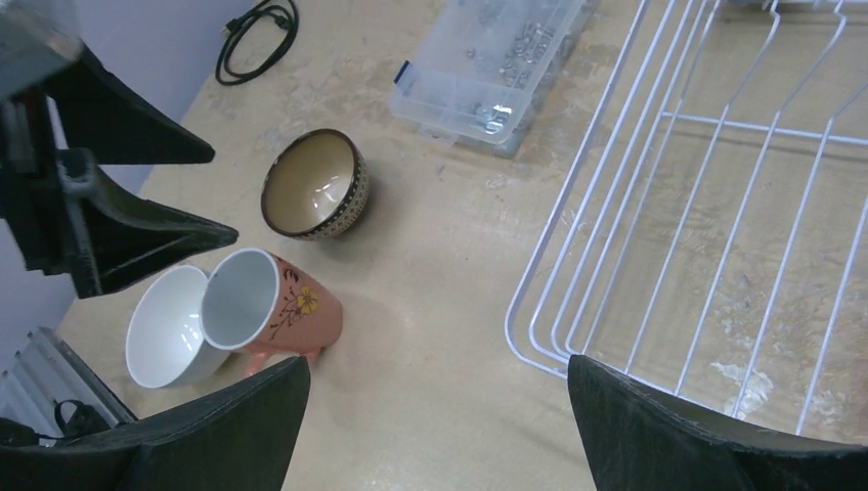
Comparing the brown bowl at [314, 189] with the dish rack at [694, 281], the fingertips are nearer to the dish rack.
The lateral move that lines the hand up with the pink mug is 11.8cm left.
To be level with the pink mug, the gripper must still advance 12.7cm.
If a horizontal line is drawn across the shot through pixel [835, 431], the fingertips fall above it.
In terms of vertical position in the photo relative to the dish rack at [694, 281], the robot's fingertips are further down.
